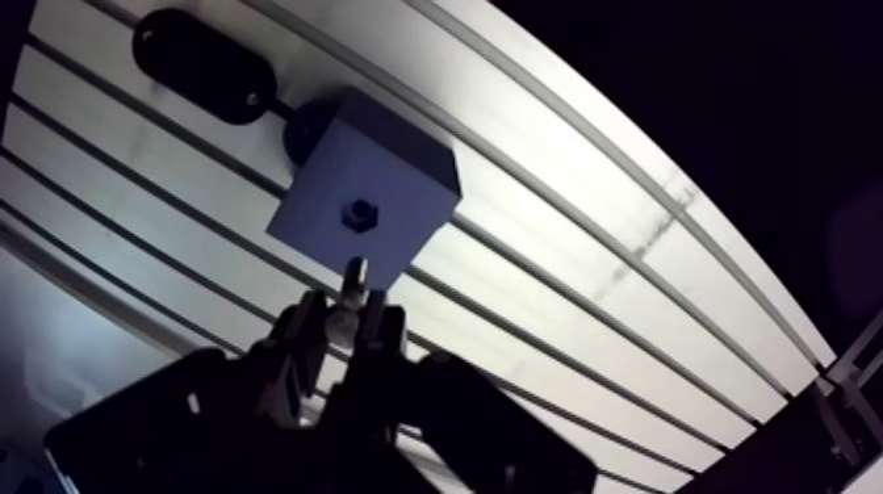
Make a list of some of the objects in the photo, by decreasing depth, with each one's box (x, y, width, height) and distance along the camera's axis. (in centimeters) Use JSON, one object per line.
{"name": "black oval plate", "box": [133, 9, 144, 116], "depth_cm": 25.4}
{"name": "grey cube block", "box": [267, 89, 194, 200], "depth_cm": 24.4}

